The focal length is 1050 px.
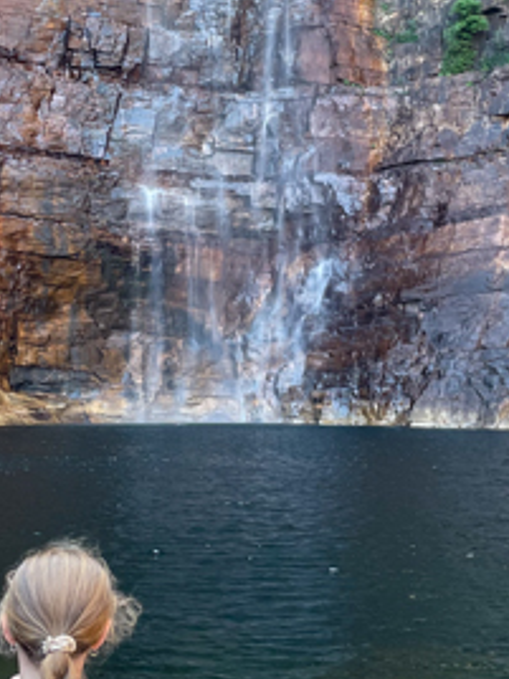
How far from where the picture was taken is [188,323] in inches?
2124

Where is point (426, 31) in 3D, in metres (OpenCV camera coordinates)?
(9.17, -16.43, 55.57)

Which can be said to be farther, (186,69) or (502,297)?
(186,69)

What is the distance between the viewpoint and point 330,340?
175 ft

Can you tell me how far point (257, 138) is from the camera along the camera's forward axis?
55.6 metres

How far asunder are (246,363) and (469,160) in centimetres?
1503

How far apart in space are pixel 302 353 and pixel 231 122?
12.9m

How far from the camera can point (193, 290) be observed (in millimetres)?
54112

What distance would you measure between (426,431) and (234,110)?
21.1 metres

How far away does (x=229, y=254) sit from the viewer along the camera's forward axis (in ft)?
179

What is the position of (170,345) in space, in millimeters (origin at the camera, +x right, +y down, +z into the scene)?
(-4315, 301, 53815)

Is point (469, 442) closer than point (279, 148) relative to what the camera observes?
Yes

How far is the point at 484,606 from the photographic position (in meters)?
13.0

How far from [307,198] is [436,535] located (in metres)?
38.0

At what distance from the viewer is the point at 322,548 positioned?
16952 mm

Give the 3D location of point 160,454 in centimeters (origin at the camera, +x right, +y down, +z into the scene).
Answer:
(-300, 366, 3350)

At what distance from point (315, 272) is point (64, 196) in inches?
528

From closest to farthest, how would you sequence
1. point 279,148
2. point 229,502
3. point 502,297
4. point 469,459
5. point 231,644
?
1. point 231,644
2. point 229,502
3. point 469,459
4. point 502,297
5. point 279,148

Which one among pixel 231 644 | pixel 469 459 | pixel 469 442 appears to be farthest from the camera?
pixel 469 442

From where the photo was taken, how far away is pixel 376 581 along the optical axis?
14442 mm

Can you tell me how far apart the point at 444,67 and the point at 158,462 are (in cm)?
3194

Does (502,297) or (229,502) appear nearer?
(229,502)

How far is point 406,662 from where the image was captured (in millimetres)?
10656
